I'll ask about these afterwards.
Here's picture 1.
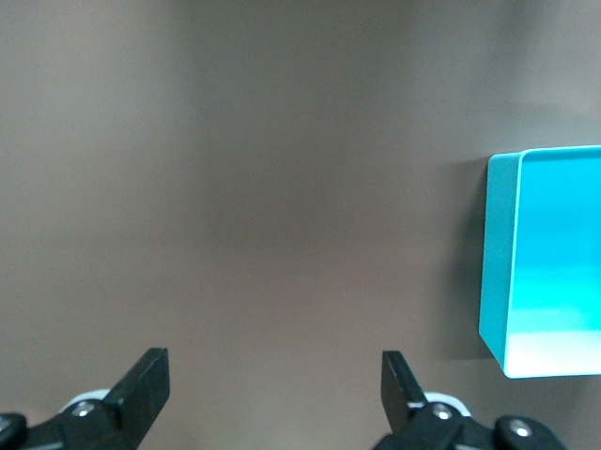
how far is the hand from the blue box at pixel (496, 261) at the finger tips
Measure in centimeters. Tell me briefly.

Close to 41.1 centimetres.

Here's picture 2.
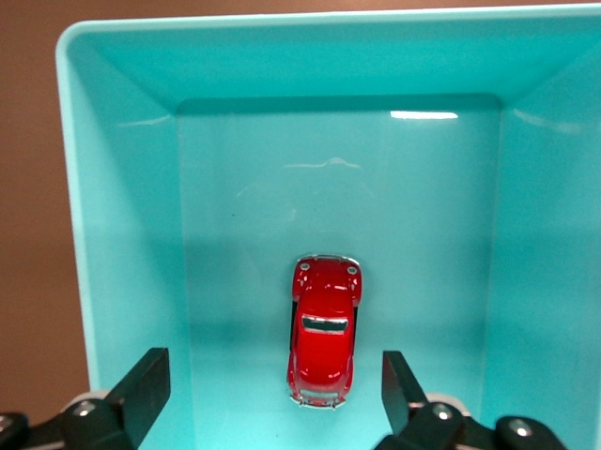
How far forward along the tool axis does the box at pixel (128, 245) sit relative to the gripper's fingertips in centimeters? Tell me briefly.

Approximately 5.3 centimetres.

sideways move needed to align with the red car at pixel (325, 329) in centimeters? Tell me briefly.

2.5 centimetres right or so.

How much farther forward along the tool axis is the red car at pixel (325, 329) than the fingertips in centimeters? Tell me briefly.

About 6.0 centimetres along the axis.

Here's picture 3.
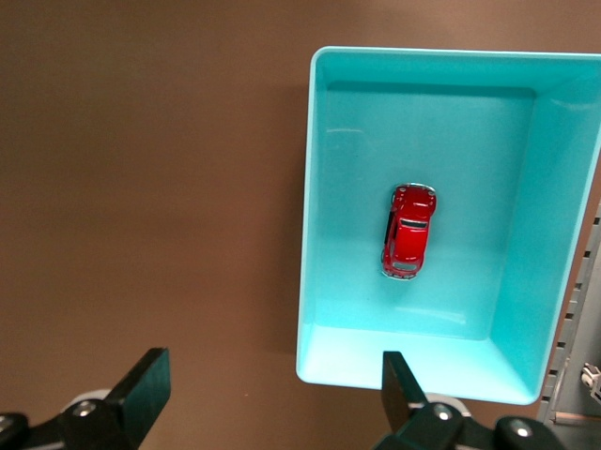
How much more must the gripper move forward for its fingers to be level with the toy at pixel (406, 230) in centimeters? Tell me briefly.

19.6 centimetres along the approach axis.

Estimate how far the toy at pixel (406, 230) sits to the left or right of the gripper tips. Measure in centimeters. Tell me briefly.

Probably 11.5 centimetres right.

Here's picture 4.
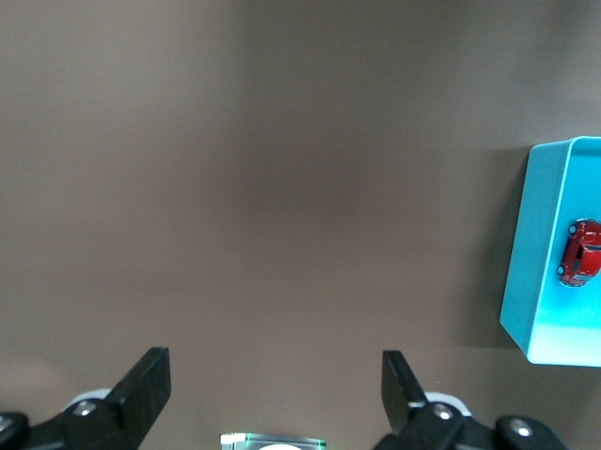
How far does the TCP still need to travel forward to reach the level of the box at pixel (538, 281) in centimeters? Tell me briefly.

Looks like 28.2 centimetres.

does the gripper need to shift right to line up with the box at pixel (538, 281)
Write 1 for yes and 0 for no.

1

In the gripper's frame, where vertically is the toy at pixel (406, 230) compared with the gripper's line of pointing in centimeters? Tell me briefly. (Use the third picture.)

3.3 centimetres up.

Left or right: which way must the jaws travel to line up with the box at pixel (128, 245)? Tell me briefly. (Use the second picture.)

Going by the photo, left.

